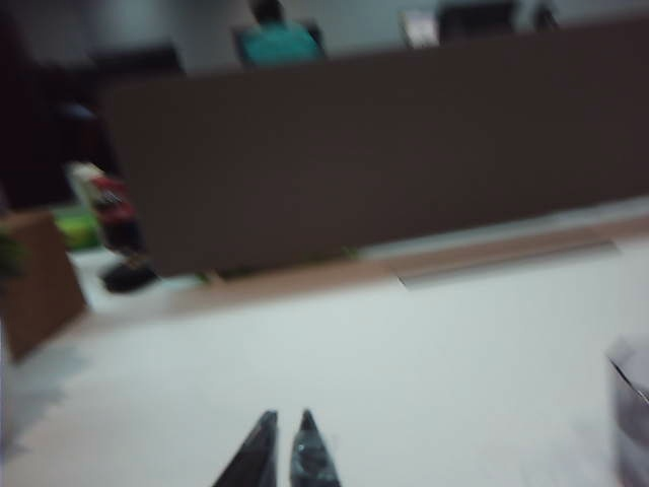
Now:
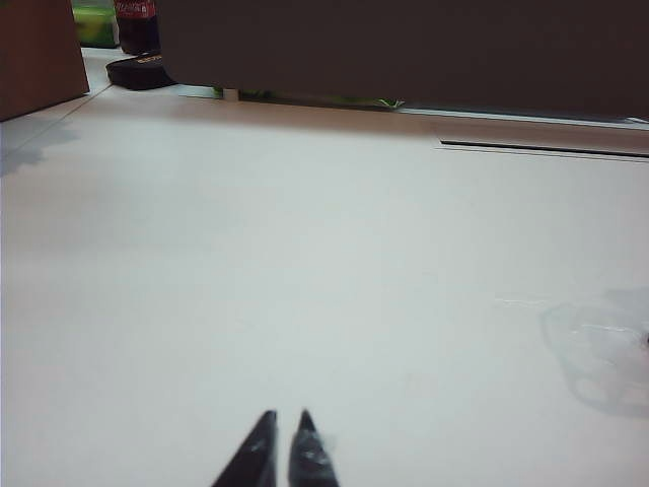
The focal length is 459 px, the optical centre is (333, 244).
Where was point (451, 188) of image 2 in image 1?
[418, 333]
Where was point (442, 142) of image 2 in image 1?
[400, 279]
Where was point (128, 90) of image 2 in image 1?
[123, 294]
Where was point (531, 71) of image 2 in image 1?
[461, 204]
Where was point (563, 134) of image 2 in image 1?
[503, 249]
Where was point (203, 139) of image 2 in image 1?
[197, 333]
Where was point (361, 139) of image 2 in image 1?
[333, 297]
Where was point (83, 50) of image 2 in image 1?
[76, 260]
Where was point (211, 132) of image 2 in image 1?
[203, 323]
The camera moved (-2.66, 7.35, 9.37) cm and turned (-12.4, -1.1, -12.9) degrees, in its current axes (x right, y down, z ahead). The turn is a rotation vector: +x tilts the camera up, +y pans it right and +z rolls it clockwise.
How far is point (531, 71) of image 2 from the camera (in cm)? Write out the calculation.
In image 1: (461, 204)
Lens distortion: small
Corrected for the turn = (461, 204) rotated by (12.4, 1.1, 12.9) degrees = (493, 133)
Parallax in y = 133 - 71 = 62 px
Pixels from centre = 133 - 244 = -111 px
Depth = (focal length × move down - pixels from centre × move ahead) / parallax = (459 × 7.35 - (-111) × 9.37) / 62 = (3373.65 - (-1040.07)) / 62 = 4413.72 / 62 = 71.2 cm
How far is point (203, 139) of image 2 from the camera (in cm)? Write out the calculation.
In image 1: (197, 333)
Lens distortion: small
Corrected for the turn = (197, 333) rotated by (12.4, 1.1, 12.9) degrees = (203, 202)
Parallax in y = 202 - 139 = 63 px
Pixels from centre = 202 - 244 = -42 px
Depth = (focal length × move down - pixels from centre × move ahead) / parallax = (459 × 7.35 - (-42) × 9.37) / 63 = (3373.65 - (-393.54)) / 63 = 3767.19 / 63 = 59.8 cm
